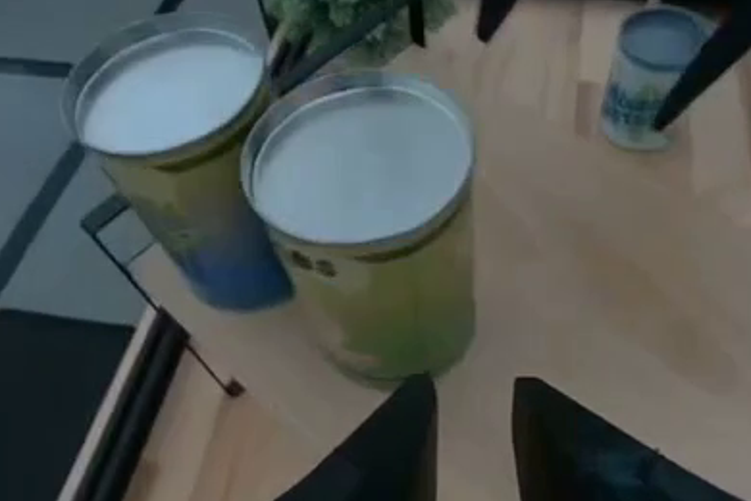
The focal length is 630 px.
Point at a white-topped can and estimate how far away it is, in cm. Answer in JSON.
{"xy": [357, 164], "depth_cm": 17.9}
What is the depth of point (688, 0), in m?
0.560
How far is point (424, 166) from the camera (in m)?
0.178
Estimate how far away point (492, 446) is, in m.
0.234
